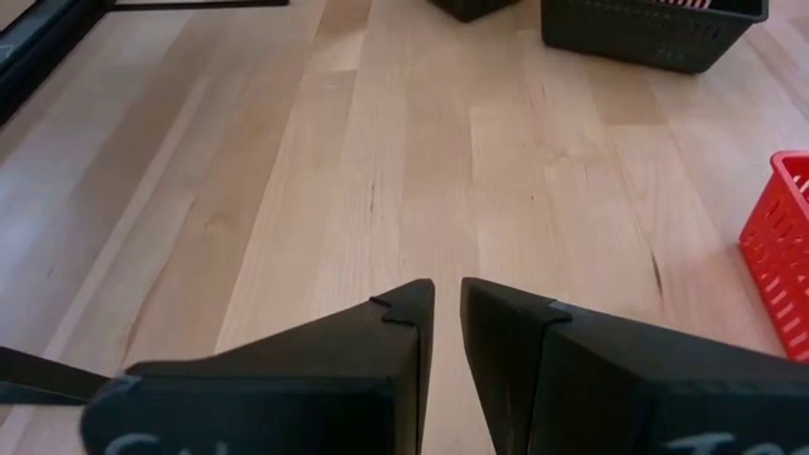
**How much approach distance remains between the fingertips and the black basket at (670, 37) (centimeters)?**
Looks like 23.6 centimeters.

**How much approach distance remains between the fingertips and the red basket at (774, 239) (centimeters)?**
Looks like 8.9 centimeters.

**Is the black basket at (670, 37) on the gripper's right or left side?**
That's right.

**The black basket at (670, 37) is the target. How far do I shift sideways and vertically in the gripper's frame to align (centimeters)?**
You'd move 18.3 centimeters to the right and 8.9 centimeters up.

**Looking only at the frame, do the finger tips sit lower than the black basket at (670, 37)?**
Yes.

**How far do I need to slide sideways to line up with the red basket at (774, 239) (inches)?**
Close to 6.7 inches to the right.

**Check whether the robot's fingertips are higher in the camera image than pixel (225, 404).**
Yes.

